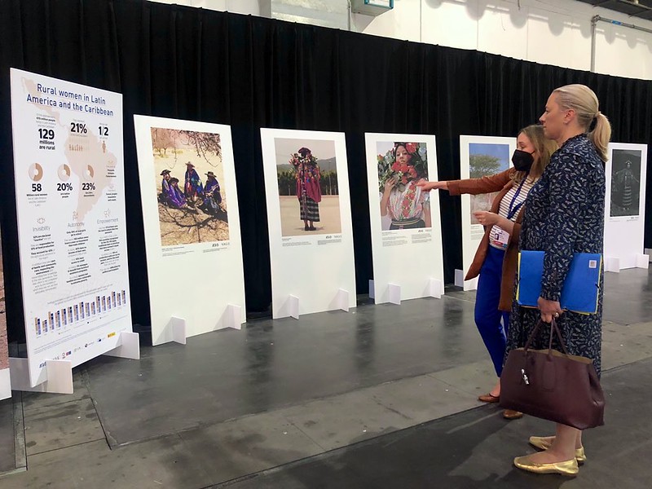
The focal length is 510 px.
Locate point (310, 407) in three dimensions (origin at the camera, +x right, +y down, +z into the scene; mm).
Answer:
(-78, 843, 2645)

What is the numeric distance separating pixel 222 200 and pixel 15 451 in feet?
7.44

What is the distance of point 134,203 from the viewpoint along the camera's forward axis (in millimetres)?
4188

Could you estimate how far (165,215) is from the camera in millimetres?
3670

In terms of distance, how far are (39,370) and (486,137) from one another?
4.72 meters

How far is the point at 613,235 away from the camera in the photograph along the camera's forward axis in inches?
270

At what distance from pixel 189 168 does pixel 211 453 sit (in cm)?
226

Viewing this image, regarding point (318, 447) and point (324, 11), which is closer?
point (318, 447)

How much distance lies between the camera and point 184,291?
3775 mm

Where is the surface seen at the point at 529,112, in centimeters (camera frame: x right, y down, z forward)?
(267, -173, 673)

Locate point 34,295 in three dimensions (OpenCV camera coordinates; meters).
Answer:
(-1.53, 0.27, 2.70)

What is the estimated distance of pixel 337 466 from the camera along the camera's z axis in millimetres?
2080

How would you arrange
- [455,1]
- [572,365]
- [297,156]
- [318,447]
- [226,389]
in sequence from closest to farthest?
[572,365], [318,447], [226,389], [297,156], [455,1]

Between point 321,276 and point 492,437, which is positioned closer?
point 492,437

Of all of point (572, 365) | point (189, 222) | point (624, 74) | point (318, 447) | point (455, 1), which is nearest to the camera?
point (572, 365)

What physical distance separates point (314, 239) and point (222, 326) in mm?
1090

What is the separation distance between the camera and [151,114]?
13.7 ft

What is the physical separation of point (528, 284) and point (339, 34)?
12.9ft

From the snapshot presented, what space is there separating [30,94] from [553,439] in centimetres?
297

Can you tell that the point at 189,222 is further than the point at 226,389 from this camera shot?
Yes

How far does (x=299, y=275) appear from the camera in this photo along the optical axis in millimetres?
4457

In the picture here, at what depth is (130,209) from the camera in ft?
13.7

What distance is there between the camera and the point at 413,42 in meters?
5.61
